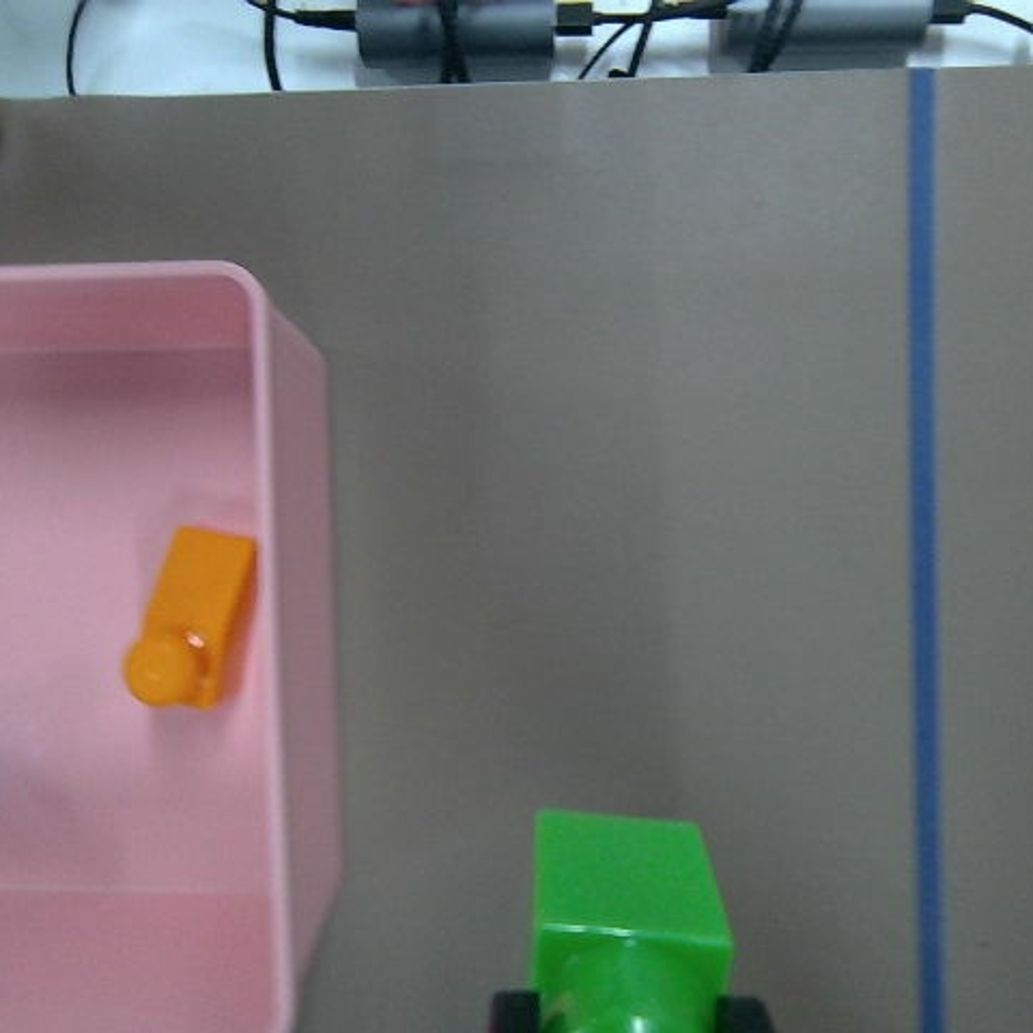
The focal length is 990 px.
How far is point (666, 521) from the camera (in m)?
0.396
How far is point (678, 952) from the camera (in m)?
0.148
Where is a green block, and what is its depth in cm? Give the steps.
Location: (633, 935)
Opposite edges: (534, 922), (726, 922)
Span in pixels = 726 - 534 = 192 px
Actual span ≈ 2.9 cm
Distance from the camera = focal length · actual span / span in pixels = 990 · 2.9 / 192 = 15.0 cm
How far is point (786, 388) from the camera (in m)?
0.393
